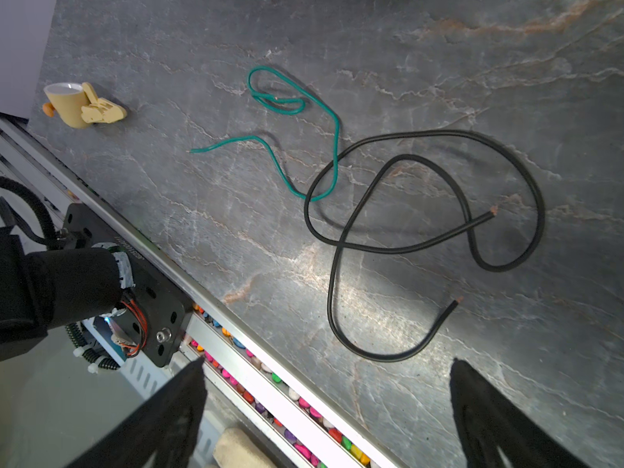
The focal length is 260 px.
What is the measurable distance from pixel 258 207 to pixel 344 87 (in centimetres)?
10.7

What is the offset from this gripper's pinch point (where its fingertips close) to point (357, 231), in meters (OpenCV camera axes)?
(0.028, -0.049, 0.088)

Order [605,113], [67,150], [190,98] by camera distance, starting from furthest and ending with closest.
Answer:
[67,150] > [190,98] > [605,113]

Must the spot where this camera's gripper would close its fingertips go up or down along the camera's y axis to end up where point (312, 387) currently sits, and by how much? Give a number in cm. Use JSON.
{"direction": "down", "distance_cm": 6.4}

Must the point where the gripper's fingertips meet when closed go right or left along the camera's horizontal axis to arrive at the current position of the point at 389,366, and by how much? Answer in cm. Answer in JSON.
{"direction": "right", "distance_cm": 4.9}

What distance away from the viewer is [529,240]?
14.3cm

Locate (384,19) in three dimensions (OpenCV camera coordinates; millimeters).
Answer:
(50, -136, 170)

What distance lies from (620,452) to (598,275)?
0.285 feet

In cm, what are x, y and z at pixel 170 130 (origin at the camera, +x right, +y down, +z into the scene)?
(-13.4, -9.3, 25.6)

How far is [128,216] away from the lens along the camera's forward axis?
0.285 m

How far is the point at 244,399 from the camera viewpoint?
0.236 metres

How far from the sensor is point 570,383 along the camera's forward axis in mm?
138

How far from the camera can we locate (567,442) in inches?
5.52

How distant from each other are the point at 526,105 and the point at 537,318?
11.3 centimetres

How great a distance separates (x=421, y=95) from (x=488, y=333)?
14.4 centimetres

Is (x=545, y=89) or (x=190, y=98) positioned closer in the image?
(x=545, y=89)

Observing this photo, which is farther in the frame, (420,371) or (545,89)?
(420,371)

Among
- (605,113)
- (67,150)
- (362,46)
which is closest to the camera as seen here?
(605,113)

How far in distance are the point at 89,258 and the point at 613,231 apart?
0.372 m

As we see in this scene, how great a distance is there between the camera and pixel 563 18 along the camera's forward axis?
13.1 cm

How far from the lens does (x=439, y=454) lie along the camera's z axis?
16.8 cm

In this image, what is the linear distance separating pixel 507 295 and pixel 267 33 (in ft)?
0.805

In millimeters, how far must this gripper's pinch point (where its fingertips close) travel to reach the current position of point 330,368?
112

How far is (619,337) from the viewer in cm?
12.9

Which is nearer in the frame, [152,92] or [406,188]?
[406,188]

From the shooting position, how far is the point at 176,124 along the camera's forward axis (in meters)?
0.252

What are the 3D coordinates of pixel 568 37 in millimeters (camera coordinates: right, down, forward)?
(140, -100, 131)
